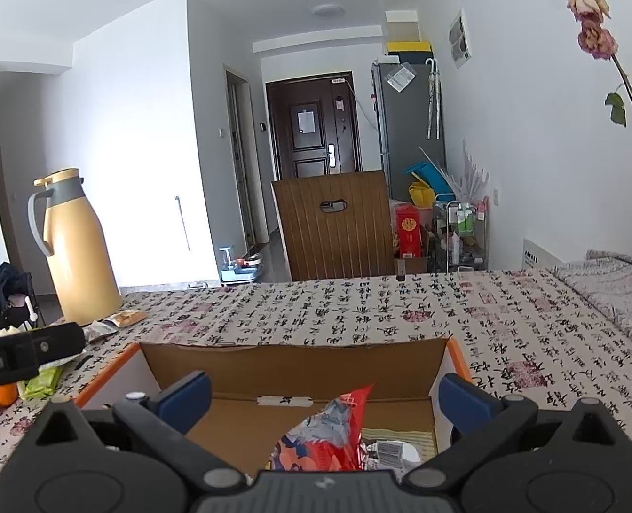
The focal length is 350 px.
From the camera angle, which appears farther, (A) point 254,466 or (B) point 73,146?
(B) point 73,146

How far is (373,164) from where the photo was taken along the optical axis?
4.555 meters

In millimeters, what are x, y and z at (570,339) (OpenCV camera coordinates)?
(328, 98, 355)

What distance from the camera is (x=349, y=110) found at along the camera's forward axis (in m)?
4.408

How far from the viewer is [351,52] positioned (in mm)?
4095

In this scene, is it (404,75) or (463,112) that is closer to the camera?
(463,112)

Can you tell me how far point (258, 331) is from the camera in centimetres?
49.2

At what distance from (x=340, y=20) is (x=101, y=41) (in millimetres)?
2649

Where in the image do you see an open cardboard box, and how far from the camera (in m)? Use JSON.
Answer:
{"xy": [291, 362], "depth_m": 0.316}

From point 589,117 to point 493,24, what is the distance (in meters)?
0.895

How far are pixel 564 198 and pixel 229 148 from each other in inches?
116.80

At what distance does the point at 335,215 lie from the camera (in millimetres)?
1179

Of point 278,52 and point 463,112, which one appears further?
point 278,52

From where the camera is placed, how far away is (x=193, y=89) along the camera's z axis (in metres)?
2.500

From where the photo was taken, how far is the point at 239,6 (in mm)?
2823

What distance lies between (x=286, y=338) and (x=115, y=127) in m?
3.003

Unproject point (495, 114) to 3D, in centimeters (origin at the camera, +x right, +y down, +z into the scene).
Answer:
(92.3, -77.0, 155.5)

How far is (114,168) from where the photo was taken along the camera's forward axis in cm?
267.8

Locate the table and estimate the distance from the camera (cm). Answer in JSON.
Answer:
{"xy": [536, 324], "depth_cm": 40.5}
